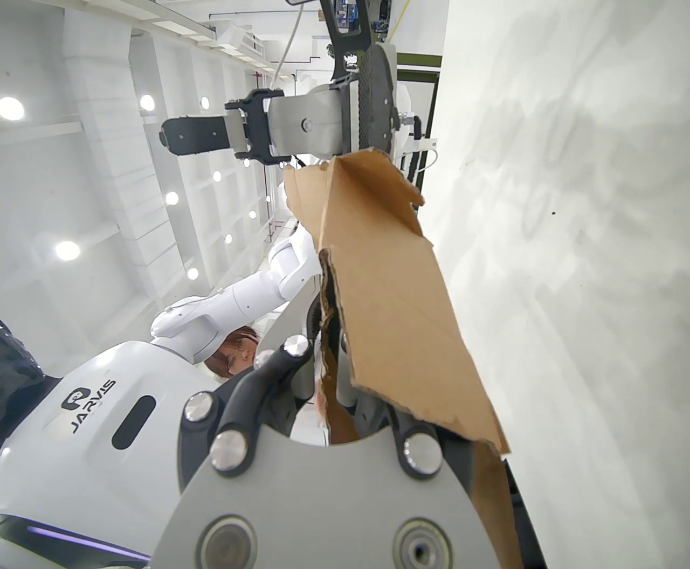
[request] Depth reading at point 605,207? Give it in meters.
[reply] 0.16
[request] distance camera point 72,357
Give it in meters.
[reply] 3.11
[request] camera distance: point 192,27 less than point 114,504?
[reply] no
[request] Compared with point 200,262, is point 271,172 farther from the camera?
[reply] yes
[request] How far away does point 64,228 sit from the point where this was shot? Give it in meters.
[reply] 3.13
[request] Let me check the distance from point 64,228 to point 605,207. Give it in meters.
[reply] 4.87
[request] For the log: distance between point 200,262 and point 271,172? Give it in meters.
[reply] 3.09
